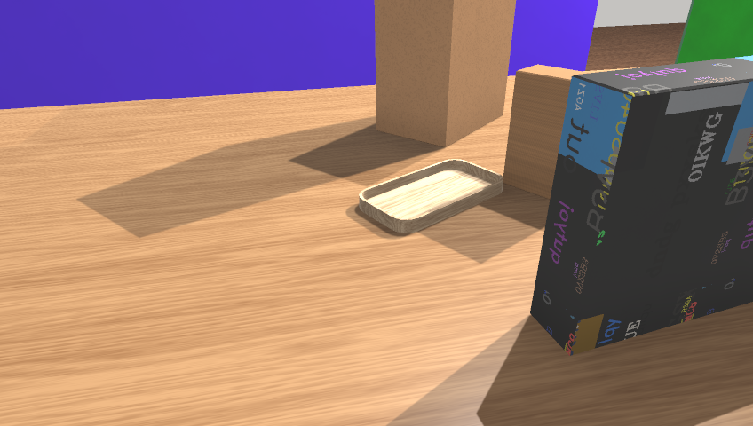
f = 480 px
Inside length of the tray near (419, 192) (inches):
4.1
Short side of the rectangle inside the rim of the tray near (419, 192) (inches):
2.1
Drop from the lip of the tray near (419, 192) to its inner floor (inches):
0.3
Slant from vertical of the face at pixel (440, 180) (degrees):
90
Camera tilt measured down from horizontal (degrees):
29
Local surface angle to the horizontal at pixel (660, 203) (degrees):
90
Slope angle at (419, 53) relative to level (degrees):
90
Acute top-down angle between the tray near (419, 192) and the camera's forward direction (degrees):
52
